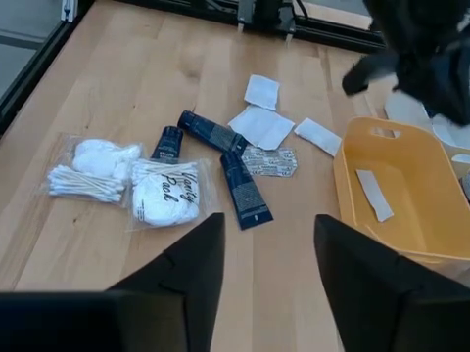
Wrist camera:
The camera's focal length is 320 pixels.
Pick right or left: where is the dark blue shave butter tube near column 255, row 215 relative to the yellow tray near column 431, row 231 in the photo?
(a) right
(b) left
(b)
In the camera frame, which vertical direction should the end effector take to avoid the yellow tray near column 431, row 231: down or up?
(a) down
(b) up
(b)
